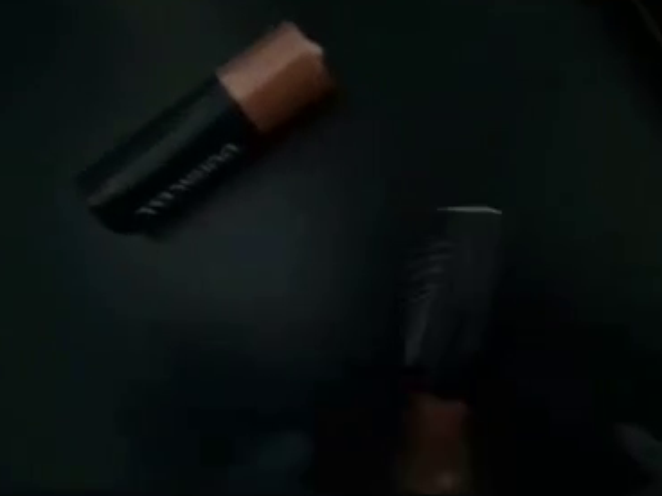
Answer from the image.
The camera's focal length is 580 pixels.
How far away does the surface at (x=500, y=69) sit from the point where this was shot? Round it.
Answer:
~4 inches.
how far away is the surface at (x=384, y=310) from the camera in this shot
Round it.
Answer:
~4 inches.
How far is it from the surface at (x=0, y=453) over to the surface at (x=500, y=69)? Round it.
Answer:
~5 inches.
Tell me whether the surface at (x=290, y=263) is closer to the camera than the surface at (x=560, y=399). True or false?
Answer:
False.
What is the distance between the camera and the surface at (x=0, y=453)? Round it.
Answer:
~5 inches.
